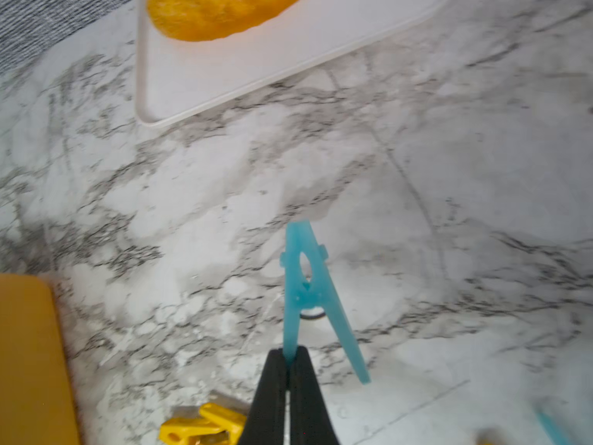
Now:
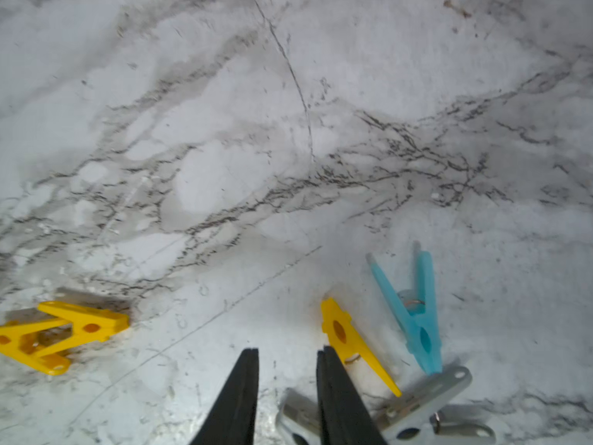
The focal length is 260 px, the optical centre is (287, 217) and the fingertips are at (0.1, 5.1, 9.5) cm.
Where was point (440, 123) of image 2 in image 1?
out of view
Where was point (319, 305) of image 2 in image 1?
out of view
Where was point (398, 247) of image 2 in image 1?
[571, 393]
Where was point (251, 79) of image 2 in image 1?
[373, 200]
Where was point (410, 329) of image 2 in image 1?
out of view
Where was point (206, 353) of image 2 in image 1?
out of view
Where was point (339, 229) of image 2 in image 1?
[488, 363]
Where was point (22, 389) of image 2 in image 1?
out of view
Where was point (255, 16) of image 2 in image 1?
[371, 141]
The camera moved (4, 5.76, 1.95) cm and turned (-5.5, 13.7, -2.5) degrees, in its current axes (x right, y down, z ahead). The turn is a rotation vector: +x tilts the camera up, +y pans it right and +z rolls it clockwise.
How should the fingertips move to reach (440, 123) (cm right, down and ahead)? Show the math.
Same point in image 1: out of view, so can't triangulate
Depth ≈ 15.3 cm
Right of the camera ≈ 9.0 cm
Down from the camera ≈ -5.2 cm
Offset = (right, down, depth) − fingertips = (9.0, -5.2, 15.3) − (0.1, 5.1, 9.5) = (8.9, -10.3, 5.8) cm
Is that point where the fingertips would close? no
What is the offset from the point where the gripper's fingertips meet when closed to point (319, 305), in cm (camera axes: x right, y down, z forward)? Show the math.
Same point in image 1: out of view, so can't triangulate
Depth ≈ 14.9 cm
Right of the camera ≈ 1.9 cm
Down from the camera ≈ 4.7 cm
Offset = (right, down, depth) − fingertips = (1.9, 4.7, 14.9) − (0.1, 5.1, 9.5) = (1.8, -0.4, 5.4) cm
Is that point where the fingertips would close? no
